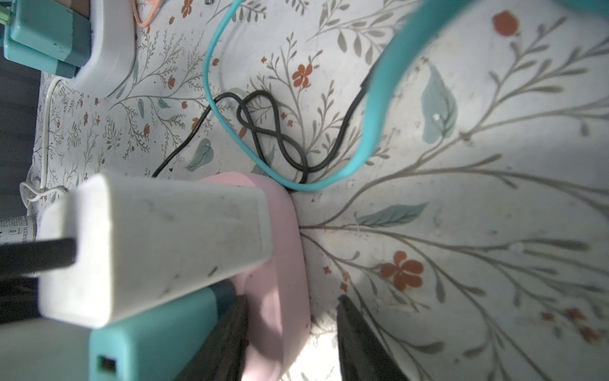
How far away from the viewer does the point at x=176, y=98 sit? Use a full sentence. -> The picture puts the point at x=176, y=98 at a depth of 7.3 inches.
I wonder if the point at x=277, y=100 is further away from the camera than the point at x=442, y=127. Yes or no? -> Yes.
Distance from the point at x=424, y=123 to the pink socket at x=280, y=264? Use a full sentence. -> The distance separating the pink socket at x=280, y=264 and the point at x=424, y=123 is roughly 3.3 inches.
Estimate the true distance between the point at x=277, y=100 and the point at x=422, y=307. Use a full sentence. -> distance from the point at x=277, y=100 to the point at x=422, y=307 is roughly 4.8 inches
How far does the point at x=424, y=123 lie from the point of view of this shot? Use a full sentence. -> The point at x=424, y=123 has a depth from the camera of 3.6 inches.
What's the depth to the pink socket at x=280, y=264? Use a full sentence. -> The estimated depth of the pink socket at x=280, y=264 from the camera is 3.7 inches.
